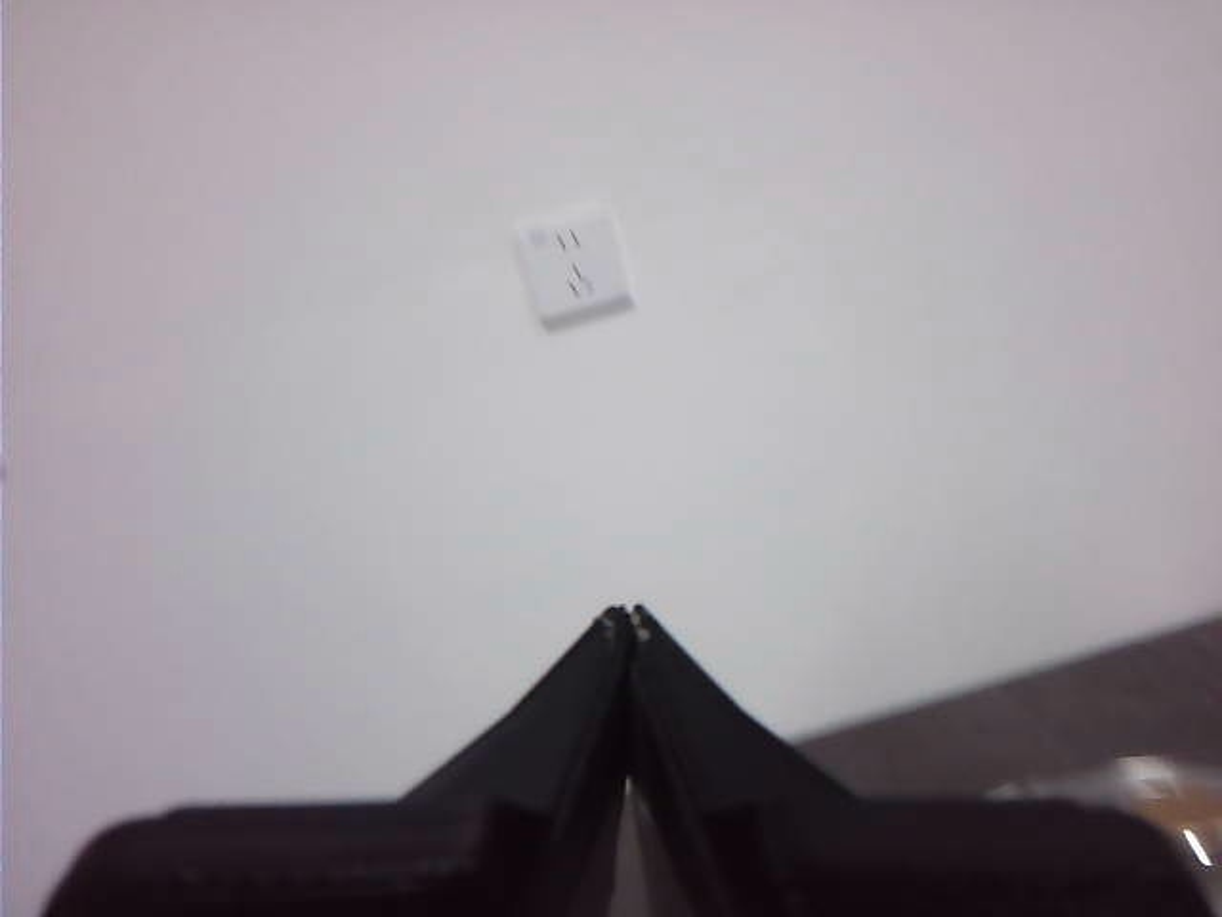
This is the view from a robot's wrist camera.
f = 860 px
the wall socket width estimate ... 101 millimetres
